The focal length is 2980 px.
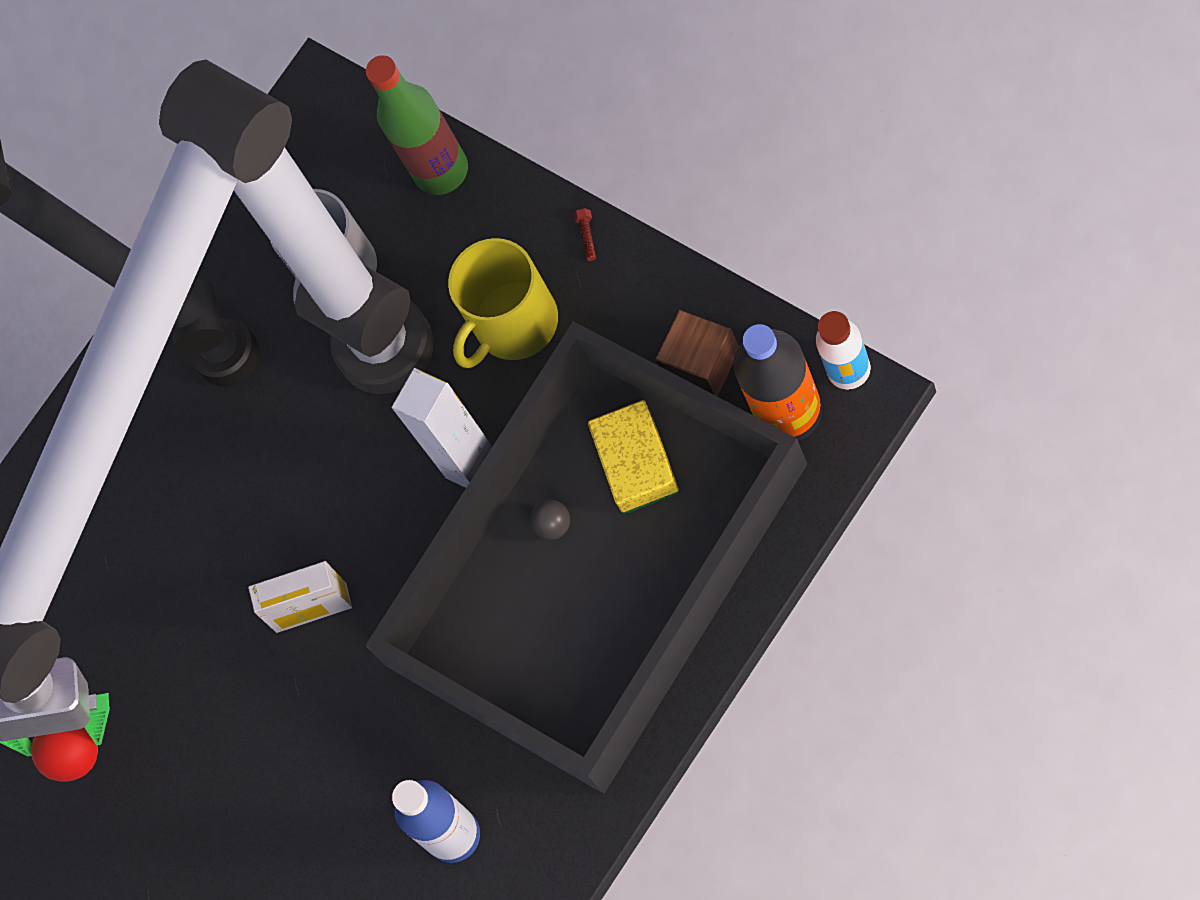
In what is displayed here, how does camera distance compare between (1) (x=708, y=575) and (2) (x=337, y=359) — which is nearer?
(1) (x=708, y=575)

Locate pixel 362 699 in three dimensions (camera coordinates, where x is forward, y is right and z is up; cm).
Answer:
(293.8, -23.4, -24.6)

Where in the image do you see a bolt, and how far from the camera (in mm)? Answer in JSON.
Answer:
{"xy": [584, 221], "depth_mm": 3051}

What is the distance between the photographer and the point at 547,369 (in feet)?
9.628

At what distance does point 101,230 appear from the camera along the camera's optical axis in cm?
279.8

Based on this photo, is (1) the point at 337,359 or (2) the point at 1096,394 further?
(2) the point at 1096,394

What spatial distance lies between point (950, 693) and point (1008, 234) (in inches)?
23.45

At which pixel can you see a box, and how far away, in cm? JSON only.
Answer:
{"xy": [442, 426], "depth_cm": 283.7}

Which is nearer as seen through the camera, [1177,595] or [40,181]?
[1177,595]

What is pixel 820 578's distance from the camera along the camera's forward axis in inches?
143.00

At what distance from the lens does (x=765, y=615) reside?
2.883 metres

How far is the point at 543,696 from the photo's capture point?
289.8 cm

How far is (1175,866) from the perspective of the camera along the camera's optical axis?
3.429m

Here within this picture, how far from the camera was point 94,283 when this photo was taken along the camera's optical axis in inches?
156.51

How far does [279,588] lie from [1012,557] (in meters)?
1.055

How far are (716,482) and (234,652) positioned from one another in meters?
0.511

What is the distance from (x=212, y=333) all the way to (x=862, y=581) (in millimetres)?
996

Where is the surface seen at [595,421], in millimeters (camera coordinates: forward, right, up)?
(2945, -4, 28)

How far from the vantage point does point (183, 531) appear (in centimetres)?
303.9
